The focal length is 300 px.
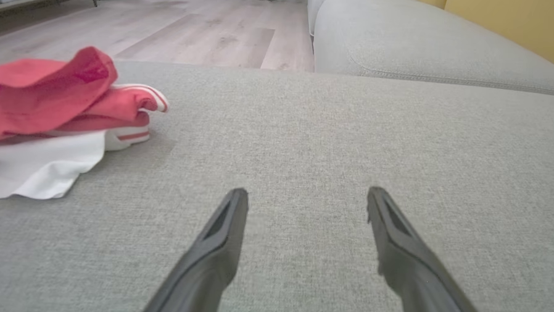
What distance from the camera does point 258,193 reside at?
0.198 metres

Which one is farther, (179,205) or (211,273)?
(179,205)

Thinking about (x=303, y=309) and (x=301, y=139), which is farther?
(x=301, y=139)

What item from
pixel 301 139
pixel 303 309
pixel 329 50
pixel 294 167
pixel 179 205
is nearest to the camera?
pixel 303 309

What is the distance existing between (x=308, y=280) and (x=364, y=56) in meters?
0.572

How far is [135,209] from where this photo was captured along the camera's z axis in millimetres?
189

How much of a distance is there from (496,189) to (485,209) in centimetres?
2.6

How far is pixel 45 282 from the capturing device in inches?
6.02

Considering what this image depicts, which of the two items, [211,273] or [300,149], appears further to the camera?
[300,149]

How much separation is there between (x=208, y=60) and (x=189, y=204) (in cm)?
151.2

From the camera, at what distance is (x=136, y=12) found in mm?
2465

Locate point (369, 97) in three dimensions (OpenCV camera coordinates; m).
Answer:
(0.101, -0.063, 0.325)

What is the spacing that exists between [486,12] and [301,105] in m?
1.169

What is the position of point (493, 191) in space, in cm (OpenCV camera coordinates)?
(15.5, 2.5, 20.0)

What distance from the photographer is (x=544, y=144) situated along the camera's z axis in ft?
0.820

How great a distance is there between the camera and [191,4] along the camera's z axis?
9.436 feet

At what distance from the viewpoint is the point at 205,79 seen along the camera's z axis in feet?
1.203

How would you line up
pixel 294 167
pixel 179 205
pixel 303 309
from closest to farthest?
1. pixel 303 309
2. pixel 179 205
3. pixel 294 167

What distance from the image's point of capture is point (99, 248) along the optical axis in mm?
167

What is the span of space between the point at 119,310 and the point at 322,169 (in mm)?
145

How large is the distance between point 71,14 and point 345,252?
279.8 centimetres

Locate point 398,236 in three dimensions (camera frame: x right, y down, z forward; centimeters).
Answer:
(3.3, 2.2, 7.9)

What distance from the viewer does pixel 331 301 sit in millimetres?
143
